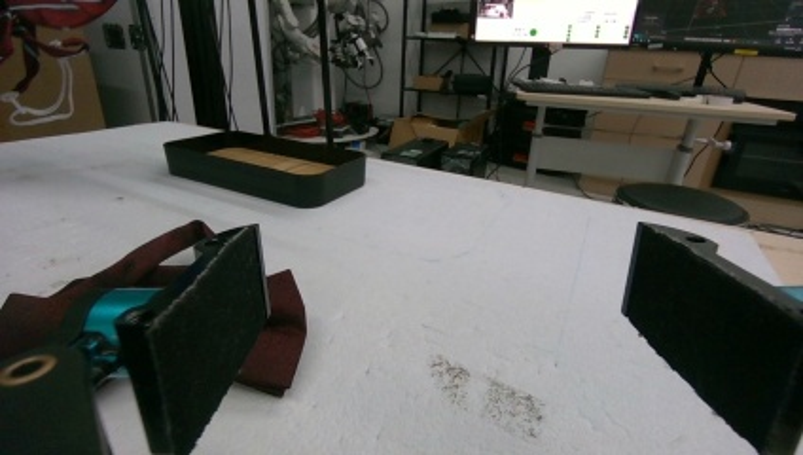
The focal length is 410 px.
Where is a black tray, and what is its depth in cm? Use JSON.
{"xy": [305, 192], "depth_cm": 35.1}
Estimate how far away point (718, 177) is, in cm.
221.4
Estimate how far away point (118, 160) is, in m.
0.467
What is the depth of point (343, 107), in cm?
342.5
